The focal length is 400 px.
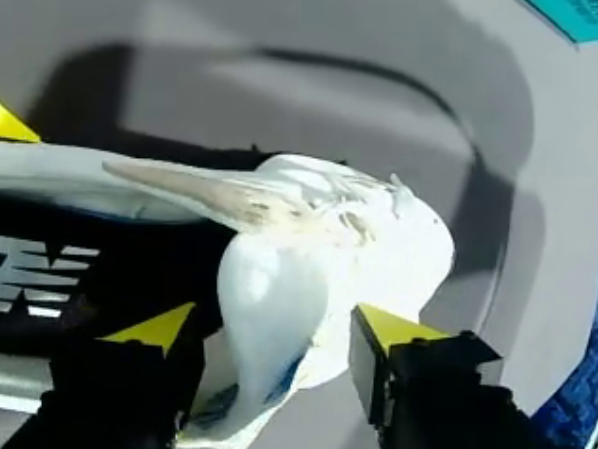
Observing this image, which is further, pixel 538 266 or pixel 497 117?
pixel 538 266

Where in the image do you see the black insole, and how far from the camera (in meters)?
[25,276], 0.121 meters

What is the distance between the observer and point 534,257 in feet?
1.384

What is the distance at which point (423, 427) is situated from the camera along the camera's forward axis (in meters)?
0.071

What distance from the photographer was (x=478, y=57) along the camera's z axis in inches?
12.27

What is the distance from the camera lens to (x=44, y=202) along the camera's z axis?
0.411 ft

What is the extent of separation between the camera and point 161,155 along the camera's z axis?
18.4 cm

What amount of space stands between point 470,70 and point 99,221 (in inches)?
12.20

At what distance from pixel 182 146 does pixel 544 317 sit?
0.522 metres

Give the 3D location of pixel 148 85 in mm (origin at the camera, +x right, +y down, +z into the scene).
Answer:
(-73, -65, 174)

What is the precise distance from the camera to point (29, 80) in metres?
0.142

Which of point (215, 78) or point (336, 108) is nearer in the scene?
point (215, 78)

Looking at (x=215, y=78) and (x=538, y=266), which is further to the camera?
(x=538, y=266)

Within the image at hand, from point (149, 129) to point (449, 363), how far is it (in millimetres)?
161

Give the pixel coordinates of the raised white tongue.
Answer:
[287, 276]

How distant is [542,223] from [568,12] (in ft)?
0.873

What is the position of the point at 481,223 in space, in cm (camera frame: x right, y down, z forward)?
(16.7, 0.4, 34.0)

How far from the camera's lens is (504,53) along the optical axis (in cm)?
33.7

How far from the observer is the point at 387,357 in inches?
3.55
